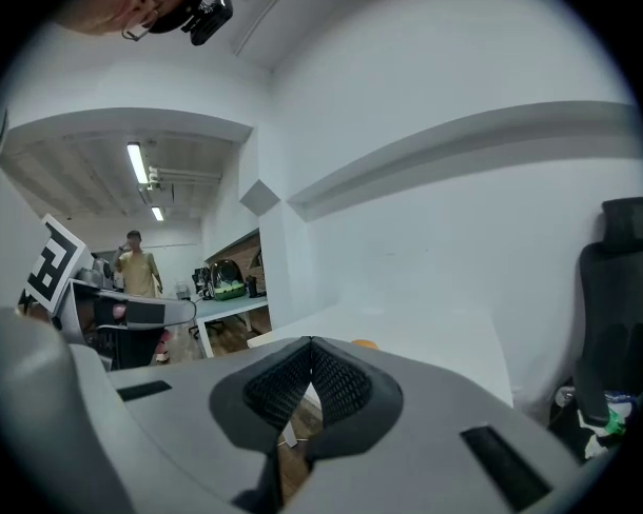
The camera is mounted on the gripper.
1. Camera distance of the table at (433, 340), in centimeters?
I'd say 42.7 cm.
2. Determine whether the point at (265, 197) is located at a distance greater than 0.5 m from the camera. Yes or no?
yes
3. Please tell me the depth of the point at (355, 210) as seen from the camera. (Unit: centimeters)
Close to 85.0 cm.
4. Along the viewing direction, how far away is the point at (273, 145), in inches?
39.5 in or so.
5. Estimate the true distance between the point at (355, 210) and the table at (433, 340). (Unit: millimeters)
The distance is about 704 mm.
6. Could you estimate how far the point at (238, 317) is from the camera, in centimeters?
It's 277.3 cm away.
